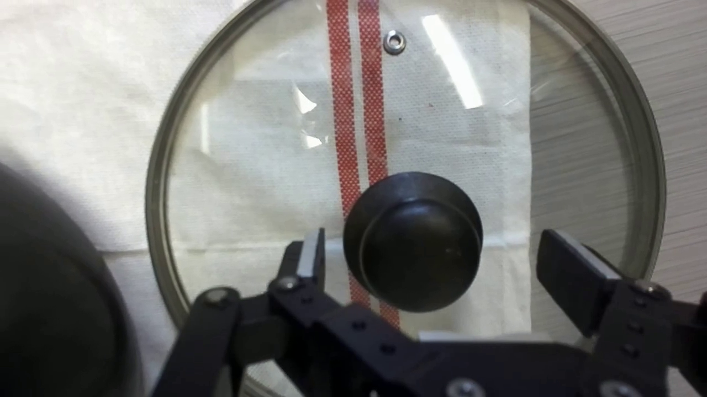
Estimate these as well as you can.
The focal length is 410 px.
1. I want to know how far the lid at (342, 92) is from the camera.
19.2 cm.
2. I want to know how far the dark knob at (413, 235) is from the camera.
14.7 cm.
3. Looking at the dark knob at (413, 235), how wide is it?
5.3 cm.
